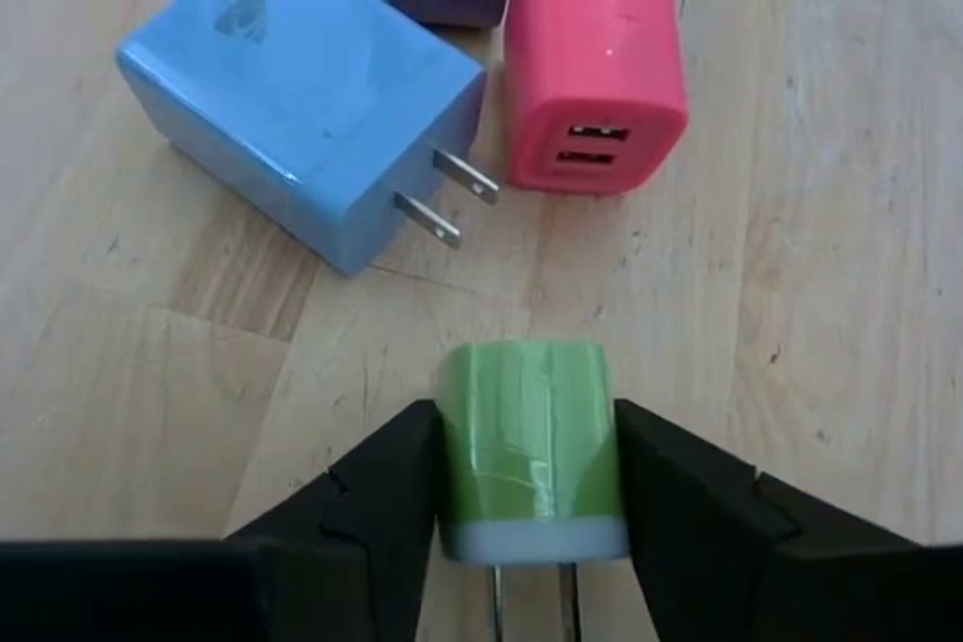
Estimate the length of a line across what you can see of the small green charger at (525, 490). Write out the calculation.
Physical span ≈ 2.8 cm
Edges: (440, 493), (620, 488)
Span in the image = √((620 - 440)² + (493 - 488)²) = 180 px
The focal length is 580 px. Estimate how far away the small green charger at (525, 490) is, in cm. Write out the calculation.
Depth = focal length × physical span / span in the image = 580 × 2.8 / 180 = 9.0 cm
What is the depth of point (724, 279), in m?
0.134
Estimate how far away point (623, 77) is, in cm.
11.0
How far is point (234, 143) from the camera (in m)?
0.104
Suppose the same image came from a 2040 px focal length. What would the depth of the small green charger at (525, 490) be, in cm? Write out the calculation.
Depth = focal length × physical span / span in the image = 2040 × 2.8 / 180 = 31.7 cm
